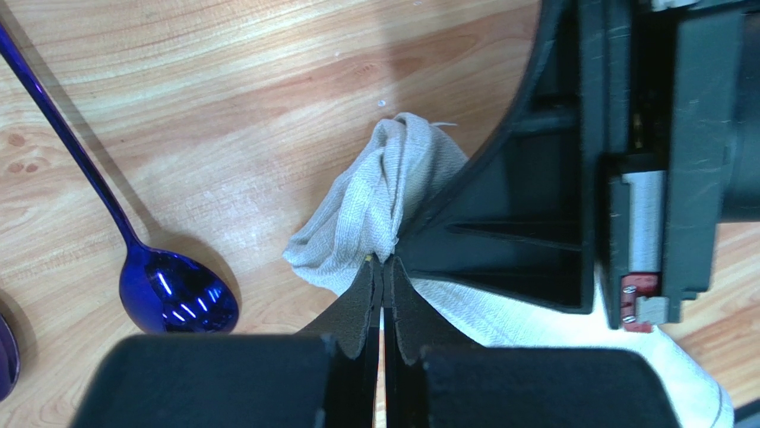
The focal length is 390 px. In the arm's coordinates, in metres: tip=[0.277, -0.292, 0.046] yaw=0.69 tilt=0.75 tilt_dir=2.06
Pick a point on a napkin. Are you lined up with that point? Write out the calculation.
Napkin: pixel (370, 210)
Going straight down, the gripper lands at: (370, 246)
Gap right in the image ≈ -0.005 m
Gap up in the image ≈ 0.021 m
Image right, in the arm's axes = (cos(yaw), sin(yaw)) = (cos(0.69), sin(0.69)) = (0.771, 0.637)
Image up, in the arm's axes = (-sin(yaw), cos(yaw)) = (-0.637, 0.771)
Move = gap right · image right + gap up · image up = -0.005 · (0.771, 0.637) + 0.021 · (-0.637, 0.771) = (-0.017, 0.013) m
Goal = tip + move = (0.277, -0.292) + (-0.017, 0.013) = (0.260, -0.279) m
Length of the move = √((-0.017)² + 0.013²) = 0.021 m
Lined up (within 0.02 m)? 0.021 ≥ 0.02, so no
